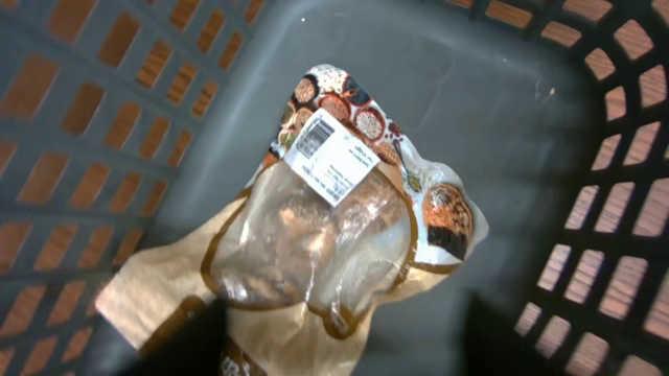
| the spot at pixel (71, 277) camera distance | 191 millimetres |
| measured depth of the spot at pixel (100, 326) | 227 millimetres |
| measured distance the spot at pixel (71, 277) to the spot at pixel (404, 76) | 237 millimetres |
| farther from lens, the spot at pixel (287, 92) or the spot at pixel (560, 27) | The spot at pixel (287, 92) |
| estimated depth of the spot at pixel (67, 115) | 150 millimetres |
| straight-line distance the spot at pixel (287, 92) to the spot at pixel (560, 27) | 170 millimetres |
| real distance the spot at pixel (432, 312) to the spot at pixel (100, 326) | 220 millimetres |
| the spot at pixel (404, 76) camera distance | 231 millimetres |
